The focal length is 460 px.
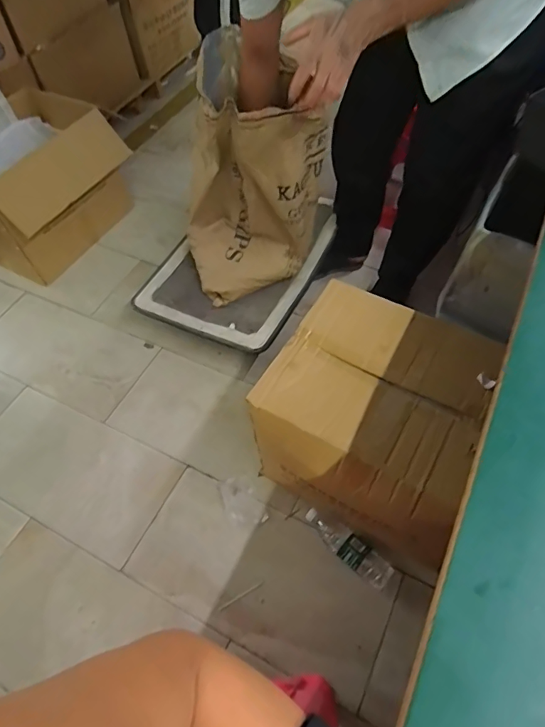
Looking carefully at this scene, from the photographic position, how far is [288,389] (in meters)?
0.908

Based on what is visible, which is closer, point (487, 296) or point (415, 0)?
point (415, 0)

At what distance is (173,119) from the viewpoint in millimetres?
2269

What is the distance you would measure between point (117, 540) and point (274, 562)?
404mm

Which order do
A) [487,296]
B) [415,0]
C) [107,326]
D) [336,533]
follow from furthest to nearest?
[107,326] → [336,533] → [487,296] → [415,0]

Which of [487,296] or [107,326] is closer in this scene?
[487,296]

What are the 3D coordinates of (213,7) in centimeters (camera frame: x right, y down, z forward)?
(-17.9, -107.3, 138.8)

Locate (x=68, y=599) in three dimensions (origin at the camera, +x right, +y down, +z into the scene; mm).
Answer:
(-483, 559, 1092)

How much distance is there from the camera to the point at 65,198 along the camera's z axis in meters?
1.586

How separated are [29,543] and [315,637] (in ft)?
2.445

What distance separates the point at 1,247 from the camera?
1543 mm

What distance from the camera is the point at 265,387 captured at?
904 mm

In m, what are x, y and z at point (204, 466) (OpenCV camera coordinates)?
(-0.187, 0.283, 1.269)

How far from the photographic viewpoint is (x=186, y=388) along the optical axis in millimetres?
1416

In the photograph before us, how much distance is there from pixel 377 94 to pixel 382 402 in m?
0.827

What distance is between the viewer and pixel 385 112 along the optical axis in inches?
48.32

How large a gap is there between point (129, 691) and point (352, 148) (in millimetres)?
1347

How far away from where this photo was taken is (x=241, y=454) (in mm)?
1270

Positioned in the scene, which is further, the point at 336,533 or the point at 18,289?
the point at 18,289

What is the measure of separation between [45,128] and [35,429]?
48.02 inches

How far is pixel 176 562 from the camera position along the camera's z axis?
1.127 meters

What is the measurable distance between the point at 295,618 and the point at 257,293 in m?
0.880

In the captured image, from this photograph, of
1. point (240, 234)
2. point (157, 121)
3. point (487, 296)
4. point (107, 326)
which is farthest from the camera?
point (157, 121)
